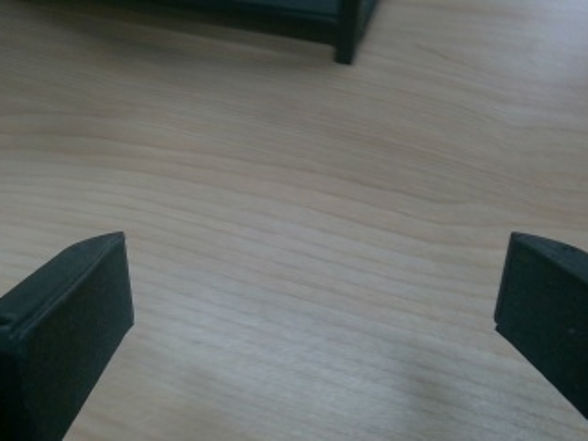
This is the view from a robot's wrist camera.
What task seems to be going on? No clear task; the open gripper holds nothing
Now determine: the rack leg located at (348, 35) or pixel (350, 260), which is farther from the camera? The rack leg located at (348, 35).
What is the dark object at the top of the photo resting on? The dark object is resting on a light wood-grain surface.
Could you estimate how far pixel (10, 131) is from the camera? Approximately 18.1 centimetres.
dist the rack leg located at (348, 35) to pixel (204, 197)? Approximately 10.4 centimetres.
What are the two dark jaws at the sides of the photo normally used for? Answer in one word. Gripping
